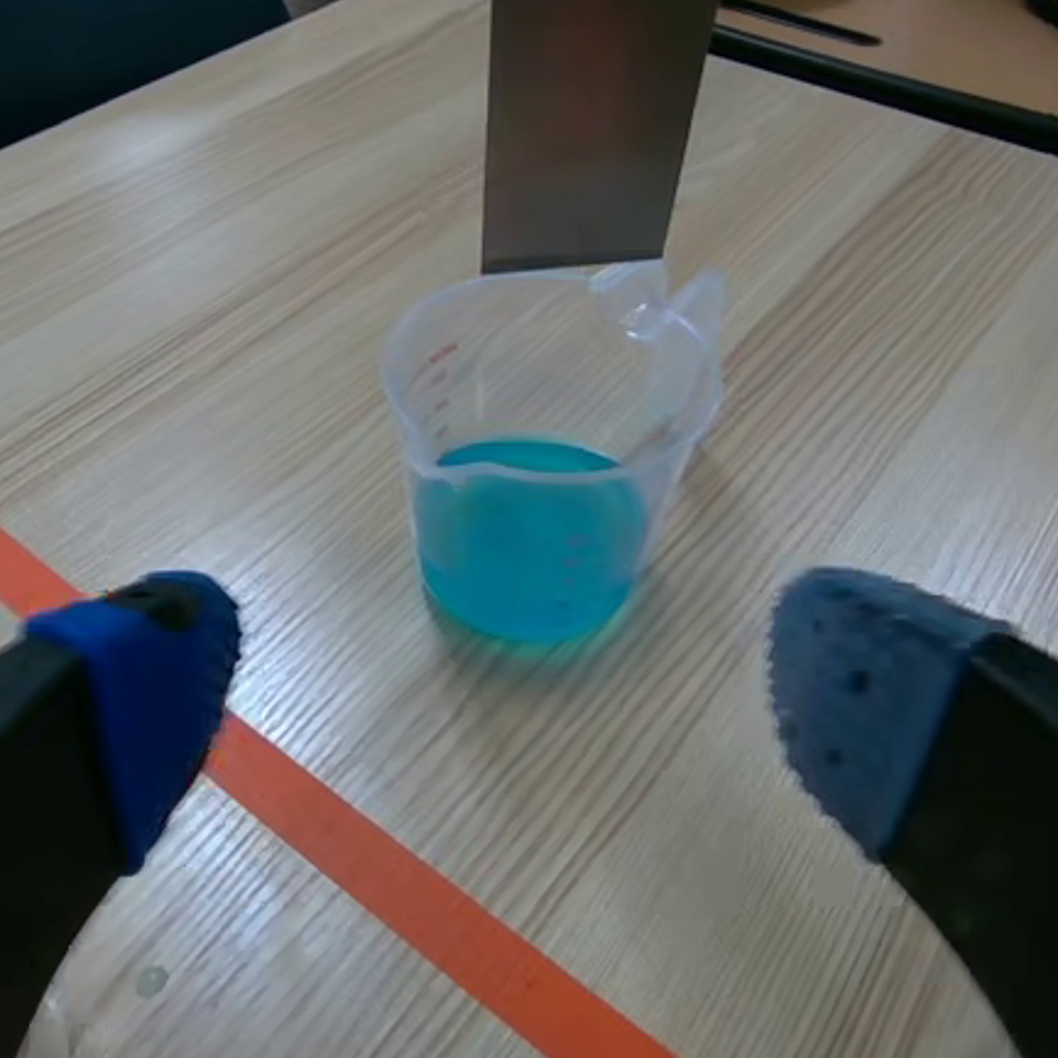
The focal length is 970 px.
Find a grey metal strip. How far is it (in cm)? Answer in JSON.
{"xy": [593, 113], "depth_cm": 19.6}
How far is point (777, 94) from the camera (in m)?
0.57
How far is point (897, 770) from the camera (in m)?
0.10
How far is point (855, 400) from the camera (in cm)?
38.8
